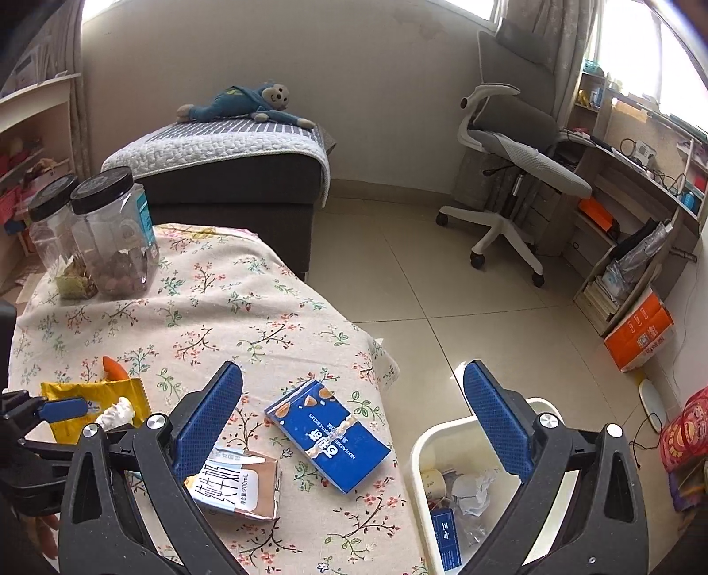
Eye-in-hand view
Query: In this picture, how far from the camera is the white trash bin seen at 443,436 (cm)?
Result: About 23.4 centimetres.
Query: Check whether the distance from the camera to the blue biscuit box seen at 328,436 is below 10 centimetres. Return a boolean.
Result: False
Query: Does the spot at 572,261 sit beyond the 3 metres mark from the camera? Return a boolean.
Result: False
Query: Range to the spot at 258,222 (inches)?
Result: I'd say 22.7 inches.
